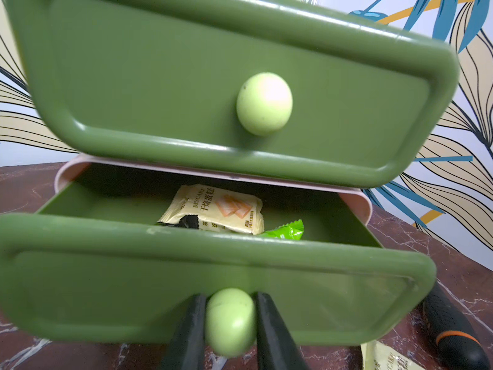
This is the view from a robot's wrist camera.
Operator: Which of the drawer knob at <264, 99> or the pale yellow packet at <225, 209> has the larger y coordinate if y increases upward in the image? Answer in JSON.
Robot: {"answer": "the drawer knob"}
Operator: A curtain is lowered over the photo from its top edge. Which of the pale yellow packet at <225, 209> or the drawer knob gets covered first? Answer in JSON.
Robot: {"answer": "the drawer knob"}
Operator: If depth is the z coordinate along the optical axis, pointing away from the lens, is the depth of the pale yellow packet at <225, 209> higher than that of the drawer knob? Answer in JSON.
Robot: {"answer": "yes"}
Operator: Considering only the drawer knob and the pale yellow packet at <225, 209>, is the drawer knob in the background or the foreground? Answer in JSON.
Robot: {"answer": "the foreground"}
